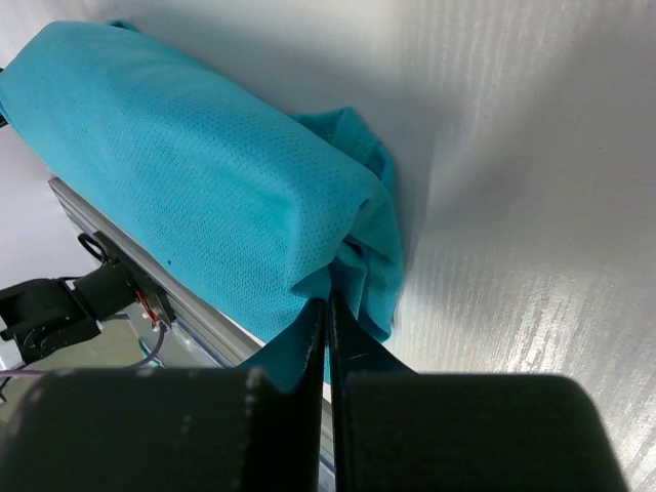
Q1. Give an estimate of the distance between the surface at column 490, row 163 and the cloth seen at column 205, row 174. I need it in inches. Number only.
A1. 3.6

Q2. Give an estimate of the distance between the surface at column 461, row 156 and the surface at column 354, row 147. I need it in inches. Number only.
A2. 1.4

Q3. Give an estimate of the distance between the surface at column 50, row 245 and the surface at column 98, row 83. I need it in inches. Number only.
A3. 28.0

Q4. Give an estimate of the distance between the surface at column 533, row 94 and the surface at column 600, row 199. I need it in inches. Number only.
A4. 1.1

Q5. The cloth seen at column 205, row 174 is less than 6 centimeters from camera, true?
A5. No.

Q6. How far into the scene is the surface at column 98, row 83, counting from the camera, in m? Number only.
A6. 0.159

